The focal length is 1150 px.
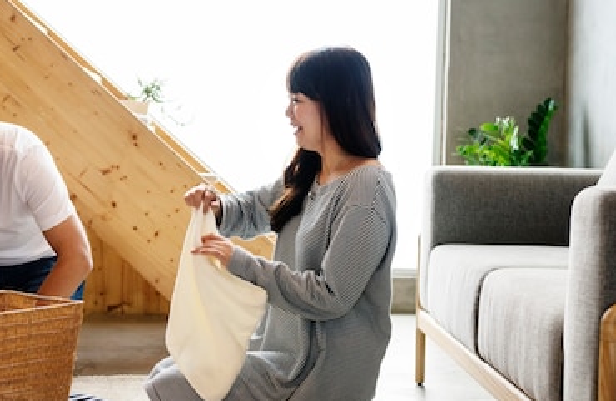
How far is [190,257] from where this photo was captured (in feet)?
9.57

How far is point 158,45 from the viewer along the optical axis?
5.73 metres

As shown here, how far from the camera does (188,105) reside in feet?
18.8

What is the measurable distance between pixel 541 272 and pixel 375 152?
1.81ft

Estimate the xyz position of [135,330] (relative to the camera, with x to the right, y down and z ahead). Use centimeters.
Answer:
(-75, 56, 496)

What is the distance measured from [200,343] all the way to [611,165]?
5.26 ft

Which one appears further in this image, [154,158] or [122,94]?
[122,94]

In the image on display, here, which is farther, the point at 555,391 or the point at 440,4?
the point at 440,4

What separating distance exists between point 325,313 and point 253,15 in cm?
313

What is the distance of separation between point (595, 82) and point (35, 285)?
9.38 feet

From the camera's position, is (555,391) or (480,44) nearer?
(555,391)

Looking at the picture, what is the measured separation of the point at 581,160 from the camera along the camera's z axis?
535 centimetres

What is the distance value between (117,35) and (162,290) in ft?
5.81

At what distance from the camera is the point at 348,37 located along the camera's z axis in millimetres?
5802

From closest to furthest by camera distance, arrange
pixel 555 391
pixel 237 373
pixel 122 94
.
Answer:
pixel 555 391, pixel 237 373, pixel 122 94

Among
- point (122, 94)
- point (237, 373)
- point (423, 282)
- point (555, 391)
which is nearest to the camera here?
point (555, 391)

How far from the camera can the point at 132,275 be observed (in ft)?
17.7

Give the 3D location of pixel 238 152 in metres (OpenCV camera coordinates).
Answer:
(-0.35, -0.24, 5.79)

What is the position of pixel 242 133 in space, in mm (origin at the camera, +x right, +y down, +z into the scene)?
(-331, -334, 5776)

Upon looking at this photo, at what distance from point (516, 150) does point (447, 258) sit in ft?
5.56

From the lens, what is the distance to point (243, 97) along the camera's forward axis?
5760 mm

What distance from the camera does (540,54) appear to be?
18.6 feet

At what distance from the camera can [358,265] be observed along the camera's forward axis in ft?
9.35
